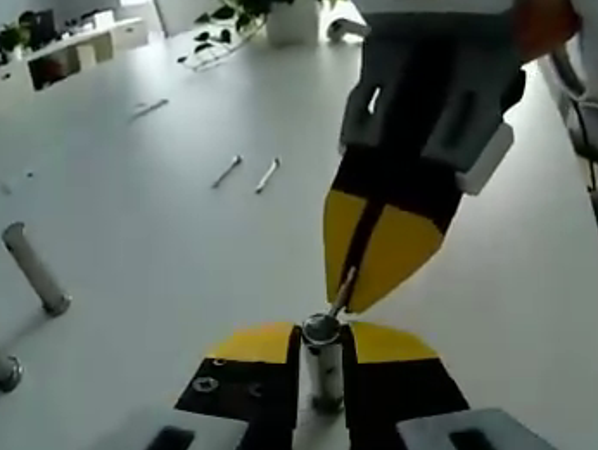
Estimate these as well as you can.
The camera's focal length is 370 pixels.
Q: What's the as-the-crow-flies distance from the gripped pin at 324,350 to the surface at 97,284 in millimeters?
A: about 185mm
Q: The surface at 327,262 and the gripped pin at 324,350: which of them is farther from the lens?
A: the surface at 327,262
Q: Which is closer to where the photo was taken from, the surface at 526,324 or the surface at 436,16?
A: the surface at 436,16
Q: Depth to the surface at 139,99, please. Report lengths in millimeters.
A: about 562mm
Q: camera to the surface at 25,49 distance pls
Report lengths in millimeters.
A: about 2272mm
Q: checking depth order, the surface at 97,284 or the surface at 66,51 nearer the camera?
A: the surface at 97,284
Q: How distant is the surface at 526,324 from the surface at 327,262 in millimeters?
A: about 126mm
